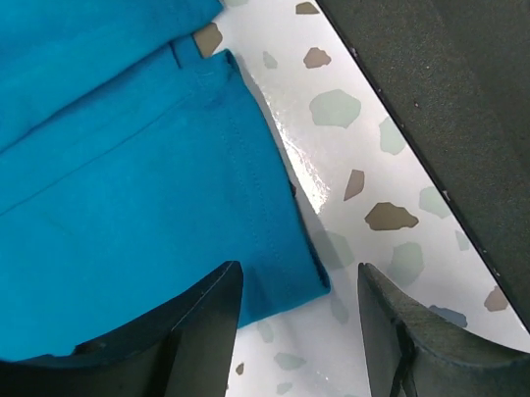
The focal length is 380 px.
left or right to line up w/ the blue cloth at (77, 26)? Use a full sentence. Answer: Relative to my fingers, the blue cloth at (77, 26) is on my left.
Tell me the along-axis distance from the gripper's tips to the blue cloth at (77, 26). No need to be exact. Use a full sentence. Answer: In the gripper's forward direction, the gap from the tips to the blue cloth at (77, 26) measures 4 inches.
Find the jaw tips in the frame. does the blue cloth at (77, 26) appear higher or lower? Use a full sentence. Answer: The blue cloth at (77, 26) is higher in the frame.
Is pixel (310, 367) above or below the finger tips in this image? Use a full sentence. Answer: Pixel (310, 367) appears below the finger tips in the image.
